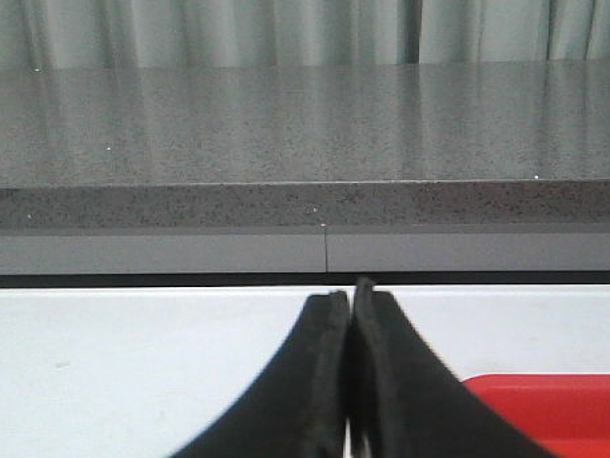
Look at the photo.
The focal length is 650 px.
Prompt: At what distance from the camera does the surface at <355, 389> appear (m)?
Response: Around 0.109 m.

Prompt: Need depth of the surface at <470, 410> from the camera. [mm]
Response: Somewhere near 79 mm.

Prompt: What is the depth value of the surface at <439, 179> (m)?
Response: It's roughly 0.536 m from the lens.

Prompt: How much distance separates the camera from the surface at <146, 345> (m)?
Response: It's 0.518 m away.

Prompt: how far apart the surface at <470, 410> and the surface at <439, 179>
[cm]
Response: It comes to 47.0 cm.

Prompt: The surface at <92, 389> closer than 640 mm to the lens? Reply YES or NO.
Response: YES

